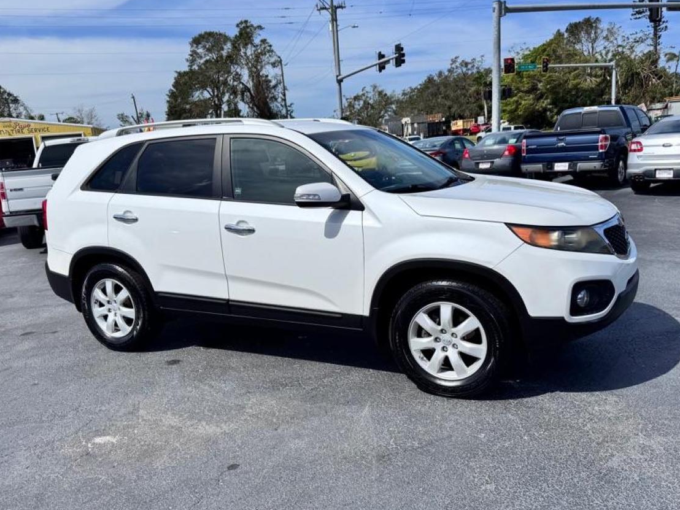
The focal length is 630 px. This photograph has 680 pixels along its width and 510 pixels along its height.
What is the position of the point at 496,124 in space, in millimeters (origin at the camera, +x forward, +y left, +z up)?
(23342, -5710, 4756)

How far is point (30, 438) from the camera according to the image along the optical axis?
3853mm

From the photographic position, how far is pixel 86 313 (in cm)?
544

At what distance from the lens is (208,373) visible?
4788mm

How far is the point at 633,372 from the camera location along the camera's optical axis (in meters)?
4.33

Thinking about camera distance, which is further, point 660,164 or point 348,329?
point 660,164

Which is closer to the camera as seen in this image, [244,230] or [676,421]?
[676,421]

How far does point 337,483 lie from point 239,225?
6.66 feet

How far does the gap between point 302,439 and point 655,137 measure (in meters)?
11.1

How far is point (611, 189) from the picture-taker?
14.4m

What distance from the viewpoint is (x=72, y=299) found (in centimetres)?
550

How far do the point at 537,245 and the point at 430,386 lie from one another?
1127mm

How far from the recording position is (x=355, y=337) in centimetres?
434

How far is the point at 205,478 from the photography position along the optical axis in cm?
329

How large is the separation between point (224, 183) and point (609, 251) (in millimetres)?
2657

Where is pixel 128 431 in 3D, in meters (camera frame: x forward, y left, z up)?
(3.89, 1.31, -1.10)

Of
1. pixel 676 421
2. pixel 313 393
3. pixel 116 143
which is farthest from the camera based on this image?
pixel 116 143

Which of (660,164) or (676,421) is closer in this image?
(676,421)

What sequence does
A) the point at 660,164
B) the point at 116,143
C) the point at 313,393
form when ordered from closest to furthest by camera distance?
the point at 313,393
the point at 116,143
the point at 660,164

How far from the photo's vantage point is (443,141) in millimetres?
20050

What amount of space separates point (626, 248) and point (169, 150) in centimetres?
341

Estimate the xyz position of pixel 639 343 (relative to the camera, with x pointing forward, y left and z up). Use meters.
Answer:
(4.86, -2.29, -0.68)

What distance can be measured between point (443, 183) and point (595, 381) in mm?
1721
